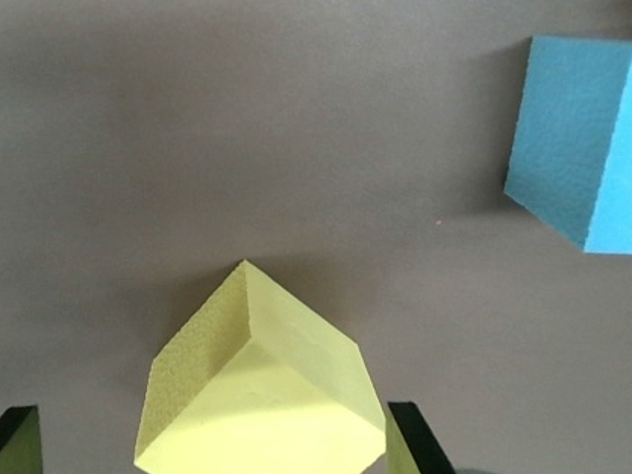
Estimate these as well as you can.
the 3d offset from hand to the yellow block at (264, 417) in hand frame Right 1.5 cm; down 1.2 cm; forward 2.2 cm
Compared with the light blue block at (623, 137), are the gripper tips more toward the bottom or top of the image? Bottom
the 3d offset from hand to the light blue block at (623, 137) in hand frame Right 11.2 cm; up 7.7 cm; forward 0.3 cm
